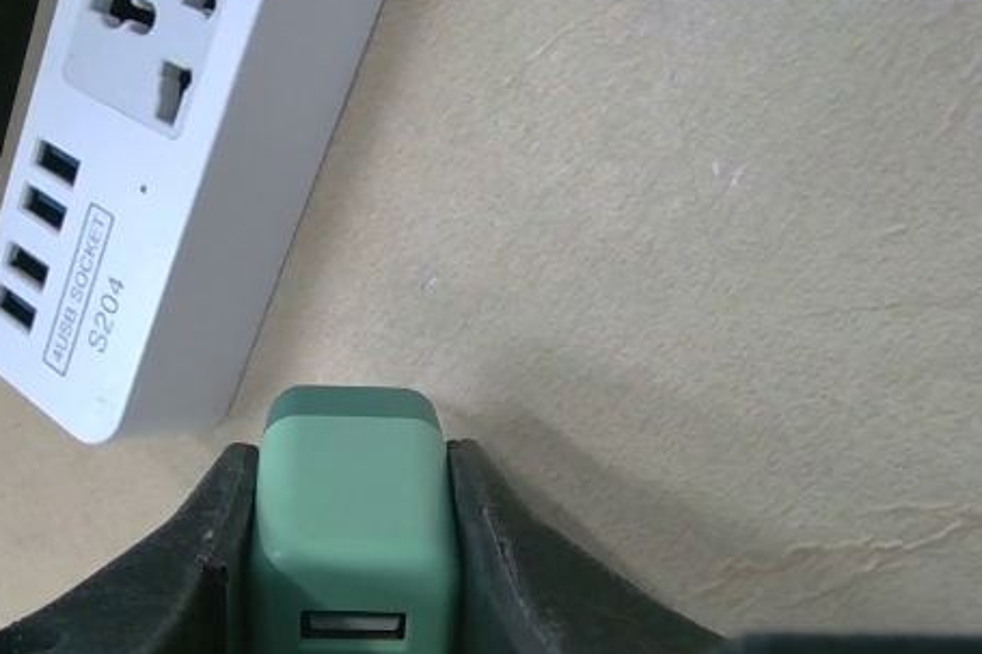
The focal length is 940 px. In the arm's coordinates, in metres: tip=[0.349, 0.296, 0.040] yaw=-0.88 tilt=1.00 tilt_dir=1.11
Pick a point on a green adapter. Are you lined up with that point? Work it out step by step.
Green adapter: pixel (352, 557)
Where the gripper would land if it went straight down: (440, 442)
Gap right in the picture ~ 0.022 m (measured in the arm's xy plane; from this camera angle, the point appears left of the landing spot)
Gap up in the picture ~ -0.006 m
Picture right, in the arm's axes = (cos(yaw), sin(yaw)) = (cos(-0.88), sin(-0.88)) = (0.637, -0.771)
Picture up, in the arm's axes = (-sin(yaw), cos(yaw)) = (0.771, 0.637)
Move = gap right * picture right + gap up * picture up = 0.022 * (0.637, -0.771) + (-0.006) * (0.771, 0.637) = (0.009, -0.021) m
Target = tip + move = (0.349, 0.296) + (0.009, -0.021) = (0.358, 0.275) m
Length of the move = sqrt(0.009**2 + (-0.021)**2) = 0.023 m
Lined up (within 0.02 m)? 0.023 >= 0.02, so no
